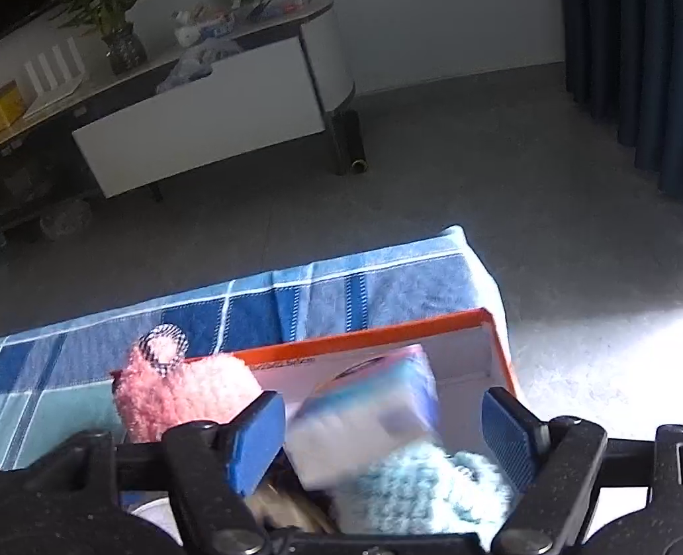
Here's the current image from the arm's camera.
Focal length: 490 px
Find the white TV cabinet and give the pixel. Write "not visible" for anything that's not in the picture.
<207, 115>

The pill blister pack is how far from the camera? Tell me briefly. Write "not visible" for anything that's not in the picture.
not visible

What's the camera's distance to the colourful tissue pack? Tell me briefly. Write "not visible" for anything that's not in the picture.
The colourful tissue pack is at a depth of 13.6cm.

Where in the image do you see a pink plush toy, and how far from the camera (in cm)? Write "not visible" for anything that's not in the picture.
<181, 390>, 21.5cm

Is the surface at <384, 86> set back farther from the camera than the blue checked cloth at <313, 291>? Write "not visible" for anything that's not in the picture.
Yep.

